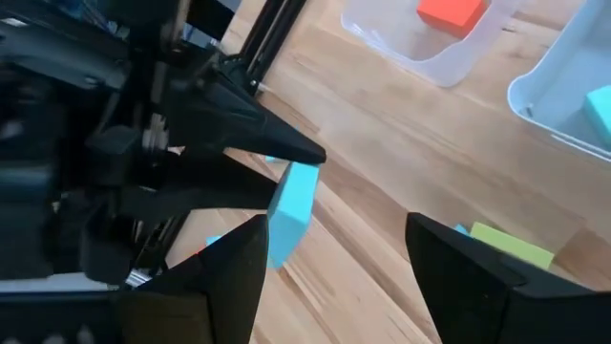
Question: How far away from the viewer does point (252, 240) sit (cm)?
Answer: About 8.5 cm from the camera.

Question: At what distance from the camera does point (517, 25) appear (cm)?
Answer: Maybe 31.1 cm.

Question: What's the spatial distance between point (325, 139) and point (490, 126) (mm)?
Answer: Best guess: 207 mm.

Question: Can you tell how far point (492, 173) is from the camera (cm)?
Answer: I'd say 30.2 cm.

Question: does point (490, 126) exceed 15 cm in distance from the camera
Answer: Yep.

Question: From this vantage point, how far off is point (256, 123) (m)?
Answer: About 0.153 m.

